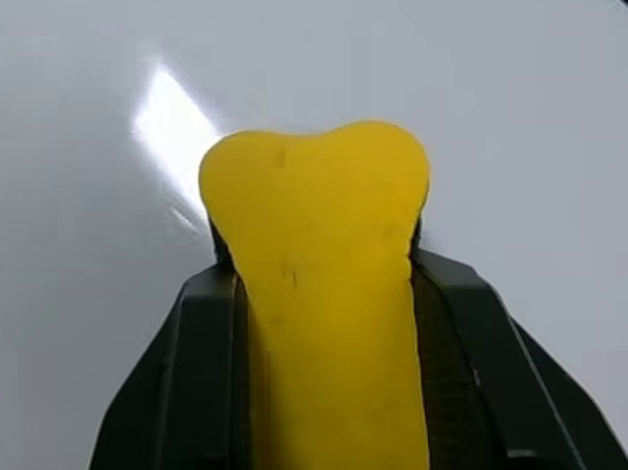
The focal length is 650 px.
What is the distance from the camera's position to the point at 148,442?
6.4 cm

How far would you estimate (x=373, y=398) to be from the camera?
9.0cm

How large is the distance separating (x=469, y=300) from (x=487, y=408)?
19mm

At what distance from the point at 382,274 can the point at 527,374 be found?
0.098ft

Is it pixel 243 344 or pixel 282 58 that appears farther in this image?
pixel 282 58

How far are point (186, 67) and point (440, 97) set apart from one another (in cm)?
5.4

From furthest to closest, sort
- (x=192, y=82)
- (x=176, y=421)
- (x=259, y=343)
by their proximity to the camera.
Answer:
(x=192, y=82)
(x=259, y=343)
(x=176, y=421)

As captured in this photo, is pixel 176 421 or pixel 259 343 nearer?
pixel 176 421

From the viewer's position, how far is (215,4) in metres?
0.141

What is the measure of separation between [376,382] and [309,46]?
7.7cm

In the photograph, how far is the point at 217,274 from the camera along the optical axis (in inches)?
3.71

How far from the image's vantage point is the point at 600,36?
134 millimetres

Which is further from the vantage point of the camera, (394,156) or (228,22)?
(228,22)

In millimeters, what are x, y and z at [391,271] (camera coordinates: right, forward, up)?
(11, 97, -5)

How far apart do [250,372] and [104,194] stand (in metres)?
0.058

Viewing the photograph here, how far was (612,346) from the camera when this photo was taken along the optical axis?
0.391ft

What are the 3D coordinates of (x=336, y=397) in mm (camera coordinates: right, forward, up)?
(3, 90, -22)

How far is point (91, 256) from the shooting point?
12.4 centimetres

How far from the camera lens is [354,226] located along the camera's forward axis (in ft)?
0.319

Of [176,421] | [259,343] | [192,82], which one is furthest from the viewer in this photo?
[192,82]

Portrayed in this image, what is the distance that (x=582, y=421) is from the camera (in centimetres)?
6.9

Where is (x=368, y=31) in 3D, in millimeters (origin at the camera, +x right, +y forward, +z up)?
(11, 138, 43)
